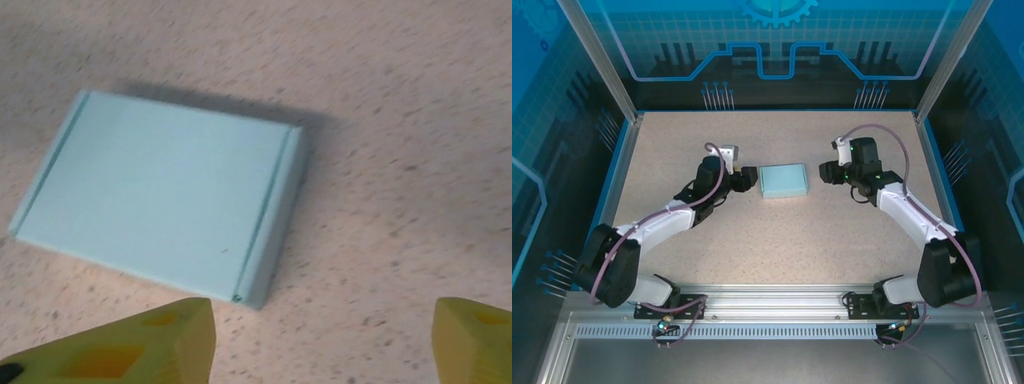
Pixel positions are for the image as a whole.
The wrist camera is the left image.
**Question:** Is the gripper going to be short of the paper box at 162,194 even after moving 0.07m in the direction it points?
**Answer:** yes

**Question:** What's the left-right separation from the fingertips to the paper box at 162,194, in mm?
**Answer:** 89 to the left

